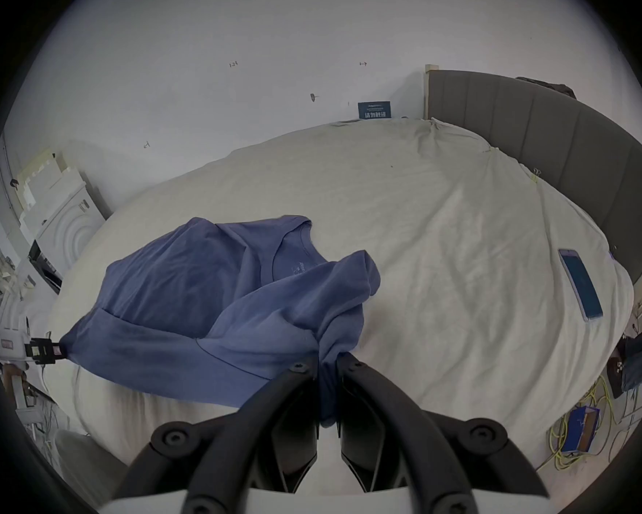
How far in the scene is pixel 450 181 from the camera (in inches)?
14.95

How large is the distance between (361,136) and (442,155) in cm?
30.8

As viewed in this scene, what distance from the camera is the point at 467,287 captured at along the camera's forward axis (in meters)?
0.225

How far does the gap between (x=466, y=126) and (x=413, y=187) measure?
0.552 meters

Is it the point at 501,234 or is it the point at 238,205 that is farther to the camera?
the point at 238,205

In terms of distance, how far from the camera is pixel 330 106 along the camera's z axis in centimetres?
86.8

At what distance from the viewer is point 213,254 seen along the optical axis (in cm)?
31.5

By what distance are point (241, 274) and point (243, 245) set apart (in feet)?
0.181

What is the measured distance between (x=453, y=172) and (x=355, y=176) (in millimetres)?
244

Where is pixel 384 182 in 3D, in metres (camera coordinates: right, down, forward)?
(0.135, -0.163, 0.415)

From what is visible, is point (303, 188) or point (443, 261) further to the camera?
point (303, 188)

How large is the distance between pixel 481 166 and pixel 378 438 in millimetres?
617

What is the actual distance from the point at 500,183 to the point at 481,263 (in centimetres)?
28.0

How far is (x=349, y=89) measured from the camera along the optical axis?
805 mm

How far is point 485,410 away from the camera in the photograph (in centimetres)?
12.5

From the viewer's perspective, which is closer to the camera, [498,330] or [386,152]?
[498,330]

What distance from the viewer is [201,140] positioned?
882 millimetres

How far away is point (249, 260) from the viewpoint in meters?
0.293

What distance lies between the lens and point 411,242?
0.293 m

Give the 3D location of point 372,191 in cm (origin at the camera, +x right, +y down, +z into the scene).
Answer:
(10.3, -13.4, 39.8)

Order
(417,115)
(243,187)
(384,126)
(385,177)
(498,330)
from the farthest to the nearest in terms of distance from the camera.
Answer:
(417,115) > (384,126) > (243,187) > (385,177) > (498,330)

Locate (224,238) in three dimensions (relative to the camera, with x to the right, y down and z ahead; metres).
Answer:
(-0.168, -0.033, 0.337)

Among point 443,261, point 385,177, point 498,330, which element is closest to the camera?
point 498,330
